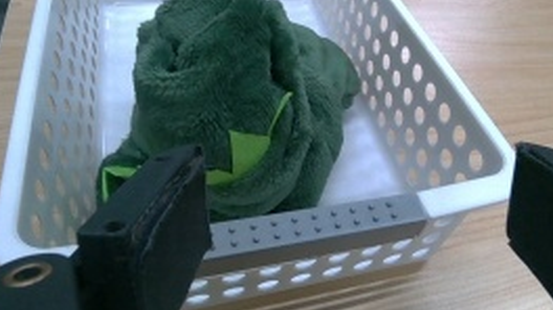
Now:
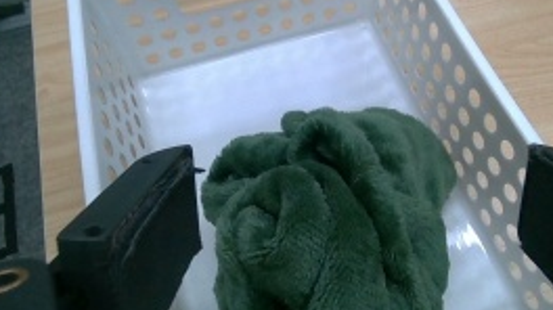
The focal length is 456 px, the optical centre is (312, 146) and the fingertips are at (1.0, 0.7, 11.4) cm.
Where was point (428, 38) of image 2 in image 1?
out of view
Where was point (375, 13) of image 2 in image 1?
out of view
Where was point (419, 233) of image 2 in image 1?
[316, 97]
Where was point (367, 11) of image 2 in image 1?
out of view
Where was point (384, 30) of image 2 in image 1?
[320, 0]
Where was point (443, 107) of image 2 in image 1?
[363, 50]
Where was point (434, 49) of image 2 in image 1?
out of view
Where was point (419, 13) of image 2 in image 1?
out of view
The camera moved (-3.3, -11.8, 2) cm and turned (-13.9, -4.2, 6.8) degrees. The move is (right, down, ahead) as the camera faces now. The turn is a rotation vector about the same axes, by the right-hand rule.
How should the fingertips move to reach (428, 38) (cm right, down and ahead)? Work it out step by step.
Same point in image 1: out of view, so can't triangulate
Depth ~ 23.1 cm
Right of the camera = (x - centre x) * depth / focal length = (428 - 312) * 23.1 / 456 = 5.9 cm
Down from the camera = (y - centre y) * depth / focal length = (38 - 146) * 23.1 / 456 = -5.5 cm
From the fingertips = (right, down, depth) - fingertips = (5.9, -5.5, 23.1) - (1.0, 0.7, 11.4) = (4.9, -6.2, 11.7) cm
Between the fingers? no
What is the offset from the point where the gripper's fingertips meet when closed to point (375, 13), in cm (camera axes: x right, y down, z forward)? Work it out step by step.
Same point in image 1: out of view, so can't triangulate
Depth ~ 29.0 cm
Right of the camera = (x - centre x) * depth / focal length = (375 - 312) * 29.0 / 456 = 4.0 cm
Down from the camera = (y - centre y) * depth / focal length = (13 - 146) * 29.0 / 456 = -8.5 cm
From the fingertips = (right, down, depth) - fingertips = (4.0, -8.5, 29.0) - (1.0, 0.7, 11.4) = (3.0, -9.2, 17.6) cm
Between the fingers? no
